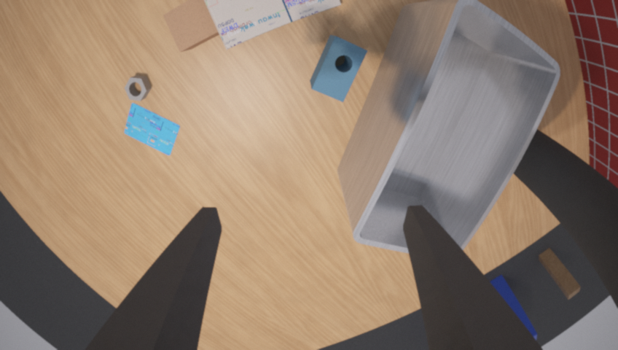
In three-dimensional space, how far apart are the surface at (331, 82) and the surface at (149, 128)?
0.273 m

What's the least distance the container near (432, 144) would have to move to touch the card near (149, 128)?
0.239 m

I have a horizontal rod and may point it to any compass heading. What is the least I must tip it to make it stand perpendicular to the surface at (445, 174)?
0 degrees

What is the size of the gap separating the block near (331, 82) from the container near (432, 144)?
0.036 m

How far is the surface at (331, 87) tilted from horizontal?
0 degrees

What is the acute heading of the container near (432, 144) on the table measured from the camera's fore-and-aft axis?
22 degrees

